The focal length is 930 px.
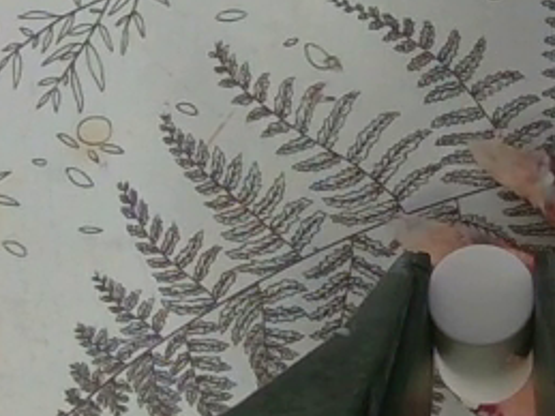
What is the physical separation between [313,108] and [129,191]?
4.6 cm

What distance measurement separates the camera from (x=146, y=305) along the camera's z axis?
21.6 centimetres

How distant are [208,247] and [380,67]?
5.4cm

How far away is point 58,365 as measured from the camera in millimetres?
222

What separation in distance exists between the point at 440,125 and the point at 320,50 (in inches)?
1.24

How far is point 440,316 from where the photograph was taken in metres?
0.131

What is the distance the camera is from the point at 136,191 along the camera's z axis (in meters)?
0.218

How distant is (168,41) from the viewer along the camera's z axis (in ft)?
0.708

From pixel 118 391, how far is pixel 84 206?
41mm

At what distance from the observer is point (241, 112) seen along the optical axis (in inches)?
8.28

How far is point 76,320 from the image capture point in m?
0.221

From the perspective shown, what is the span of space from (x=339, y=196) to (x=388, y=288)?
3.03 inches

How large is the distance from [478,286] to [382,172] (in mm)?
72

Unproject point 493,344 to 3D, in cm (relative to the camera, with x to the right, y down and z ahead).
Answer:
(3.1, 1.9, 12.9)

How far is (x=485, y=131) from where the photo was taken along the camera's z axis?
0.634 ft

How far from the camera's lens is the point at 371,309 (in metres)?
0.118

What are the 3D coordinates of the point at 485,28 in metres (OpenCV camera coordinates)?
(0.044, -0.038, 0.194)

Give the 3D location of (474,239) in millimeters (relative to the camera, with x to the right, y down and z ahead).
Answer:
(42, 7, 193)
